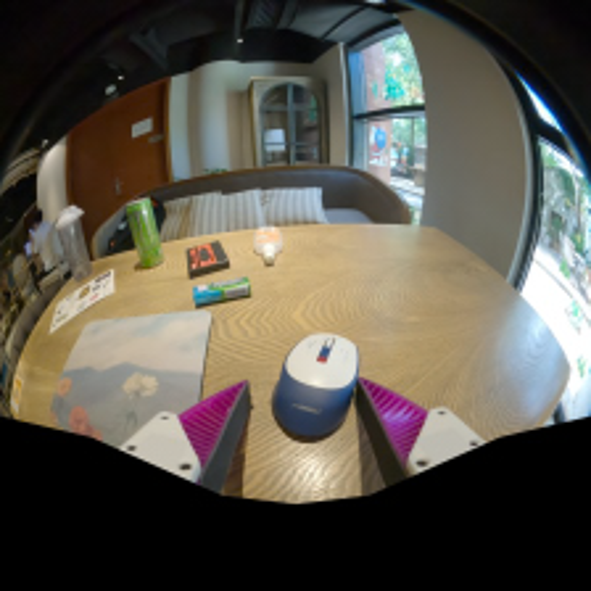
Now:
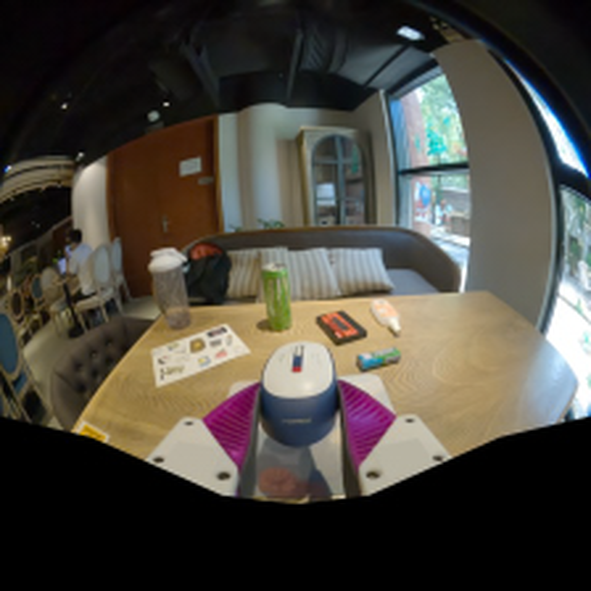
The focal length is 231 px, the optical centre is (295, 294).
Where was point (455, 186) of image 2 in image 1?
[412, 129]
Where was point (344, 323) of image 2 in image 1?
[210, 253]
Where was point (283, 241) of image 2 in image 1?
[217, 186]
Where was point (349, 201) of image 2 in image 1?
[301, 146]
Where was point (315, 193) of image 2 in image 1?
[263, 139]
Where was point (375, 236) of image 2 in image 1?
[316, 175]
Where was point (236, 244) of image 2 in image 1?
[171, 194]
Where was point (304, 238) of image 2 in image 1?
[239, 181]
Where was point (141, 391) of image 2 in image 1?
[41, 340]
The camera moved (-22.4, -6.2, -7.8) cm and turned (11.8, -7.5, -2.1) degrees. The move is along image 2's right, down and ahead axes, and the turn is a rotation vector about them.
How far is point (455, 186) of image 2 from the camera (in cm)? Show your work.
Same point in image 1: (412, 129)
Lens distortion: too large to triangulate
Depth ~ 138.9 cm
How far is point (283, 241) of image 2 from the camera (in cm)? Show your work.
Same point in image 1: (217, 186)
Lens distortion: too large to triangulate
Depth ~ 159.5 cm
